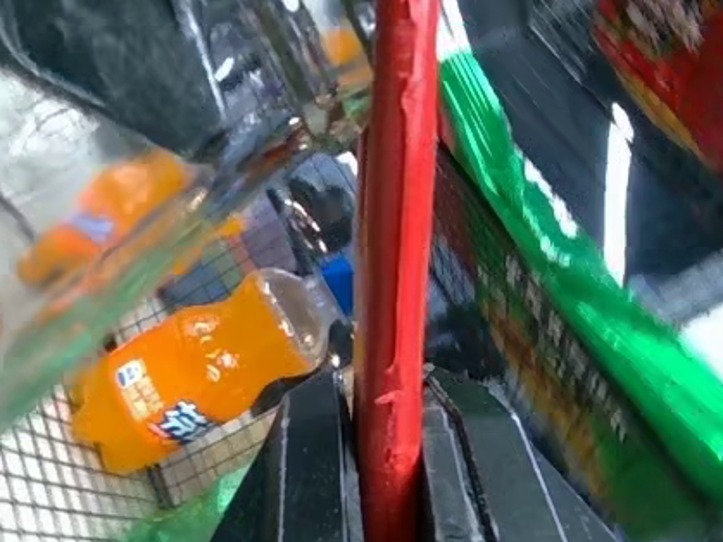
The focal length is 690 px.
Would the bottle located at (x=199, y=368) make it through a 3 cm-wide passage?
No.
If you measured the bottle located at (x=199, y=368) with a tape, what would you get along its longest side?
Looks like 14 cm.
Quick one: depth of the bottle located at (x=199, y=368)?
Somewhere near 33 cm.
